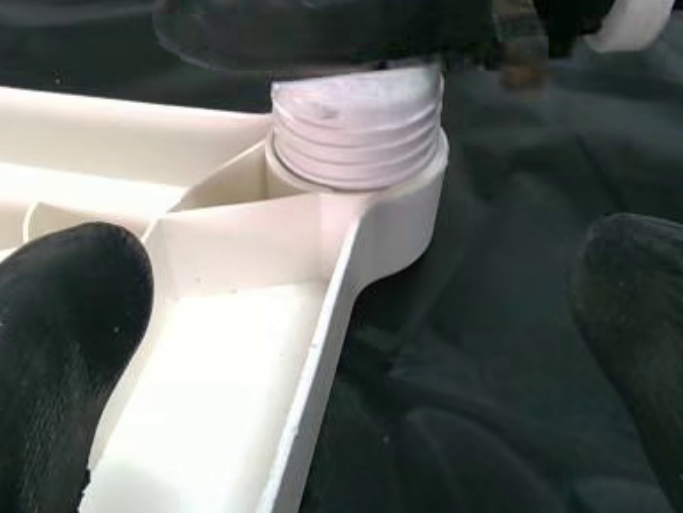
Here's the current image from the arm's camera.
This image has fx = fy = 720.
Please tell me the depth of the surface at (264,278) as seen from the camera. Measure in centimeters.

approx. 20.0 centimeters

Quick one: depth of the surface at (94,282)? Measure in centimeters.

approx. 8.3 centimeters

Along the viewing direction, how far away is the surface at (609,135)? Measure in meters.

approx. 0.281 meters

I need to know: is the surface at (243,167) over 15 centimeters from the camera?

yes

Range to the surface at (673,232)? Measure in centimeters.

approx. 8.7 centimeters

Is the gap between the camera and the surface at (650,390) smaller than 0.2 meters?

yes

